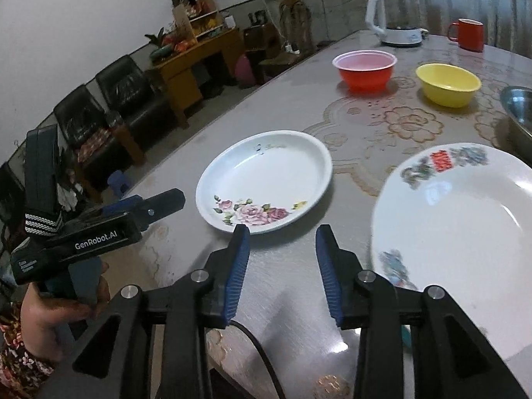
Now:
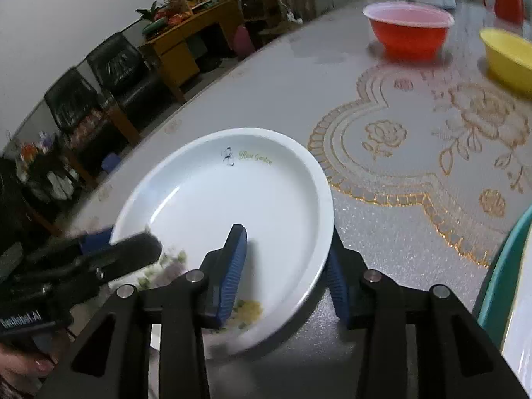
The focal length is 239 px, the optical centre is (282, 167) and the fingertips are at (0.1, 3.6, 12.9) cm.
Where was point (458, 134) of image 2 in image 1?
[382, 137]
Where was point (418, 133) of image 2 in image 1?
[354, 138]
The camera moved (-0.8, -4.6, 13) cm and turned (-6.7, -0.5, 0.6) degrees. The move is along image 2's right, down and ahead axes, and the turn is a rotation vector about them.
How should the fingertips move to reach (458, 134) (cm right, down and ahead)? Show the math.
Match in image 1: (382, 137)
Lens distortion: too large to triangulate
Estimated depth ≈ 14.8 cm
Right of the camera ≈ 13.8 cm
Down from the camera ≈ -2.6 cm
Offset = (right, down, depth) - fingertips = (13.8, -2.6, 14.8) - (0.1, 3.6, 12.9) = (13.7, -6.2, 1.9) cm
Would the fingertips close on that exact spot? no
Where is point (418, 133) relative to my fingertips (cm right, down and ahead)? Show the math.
Match in image 1: (354, 138)
Lens distortion: too large to triangulate
Estimated depth ≈ 16.1 cm
Right of the camera ≈ 10.5 cm
Down from the camera ≈ -2.6 cm
Offset = (right, down, depth) - fingertips = (10.5, -2.6, 16.1) - (0.1, 3.6, 12.9) = (10.4, -6.2, 3.2) cm
Would the fingertips close on that exact spot? no
